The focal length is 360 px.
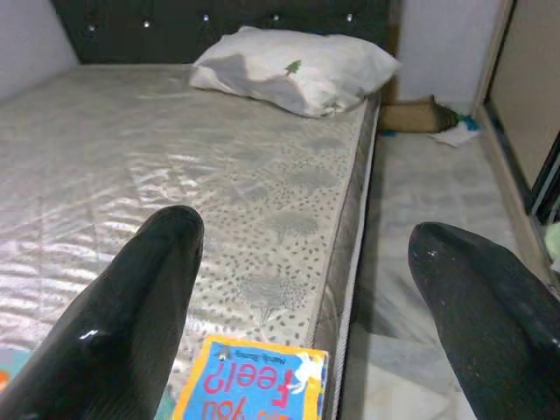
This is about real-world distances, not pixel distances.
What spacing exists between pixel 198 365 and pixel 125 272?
17.71 inches

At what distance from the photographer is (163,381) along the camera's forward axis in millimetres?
79

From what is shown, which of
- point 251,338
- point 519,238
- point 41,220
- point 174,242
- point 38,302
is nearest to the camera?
point 174,242

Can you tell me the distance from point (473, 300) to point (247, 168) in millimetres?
782

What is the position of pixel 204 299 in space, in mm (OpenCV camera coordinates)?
(-126, 140, 551)

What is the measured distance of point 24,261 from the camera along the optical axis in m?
0.650

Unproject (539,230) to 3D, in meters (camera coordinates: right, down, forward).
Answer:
(0.771, 0.066, 1.085)

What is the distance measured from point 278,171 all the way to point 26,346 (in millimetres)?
550

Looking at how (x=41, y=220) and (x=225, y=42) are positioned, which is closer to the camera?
(x=41, y=220)

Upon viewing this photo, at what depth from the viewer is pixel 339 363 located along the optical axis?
20.83 inches

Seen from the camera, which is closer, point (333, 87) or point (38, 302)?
point (38, 302)

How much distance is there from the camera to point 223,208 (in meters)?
0.724

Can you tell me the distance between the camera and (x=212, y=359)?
1.542 ft

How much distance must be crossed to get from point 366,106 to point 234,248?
66.1 centimetres

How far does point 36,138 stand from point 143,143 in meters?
0.375

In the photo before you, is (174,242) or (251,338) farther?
(251,338)

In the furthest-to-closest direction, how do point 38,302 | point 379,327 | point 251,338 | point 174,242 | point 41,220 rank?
point 379,327 → point 41,220 → point 38,302 → point 251,338 → point 174,242

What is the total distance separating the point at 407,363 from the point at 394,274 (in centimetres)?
27.9

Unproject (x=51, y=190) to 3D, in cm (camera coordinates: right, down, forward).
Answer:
(-55.4, -4.4, 83.5)

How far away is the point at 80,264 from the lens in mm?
629

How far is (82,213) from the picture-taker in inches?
29.55

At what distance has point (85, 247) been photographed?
0.666m

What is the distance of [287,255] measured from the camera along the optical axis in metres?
0.608
